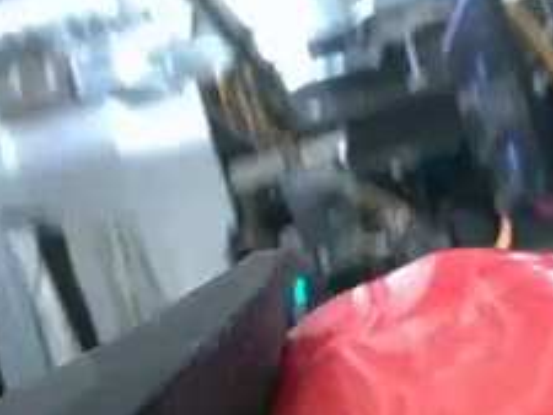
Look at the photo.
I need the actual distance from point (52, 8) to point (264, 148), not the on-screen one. 1.25 metres.
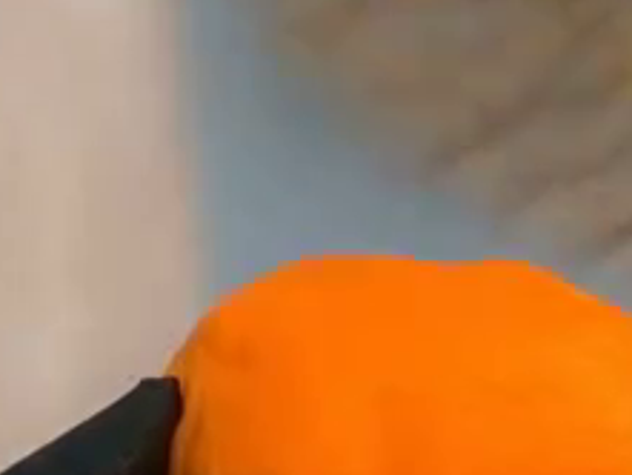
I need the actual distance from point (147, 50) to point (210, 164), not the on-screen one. 0.05 metres.
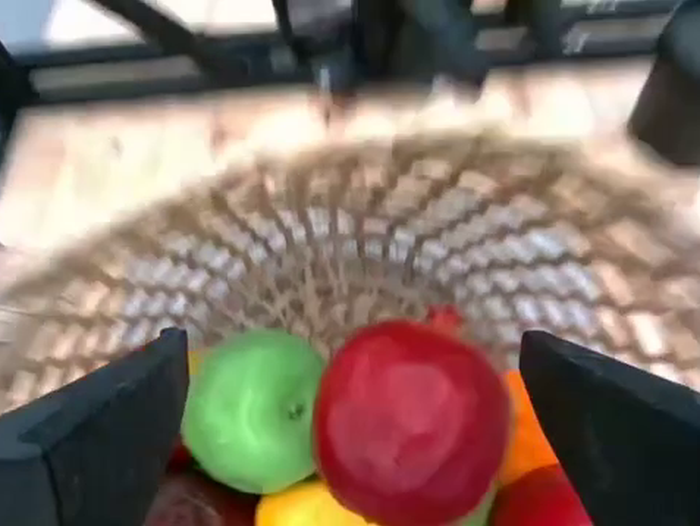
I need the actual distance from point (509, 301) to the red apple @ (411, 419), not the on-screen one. 0.18 metres.
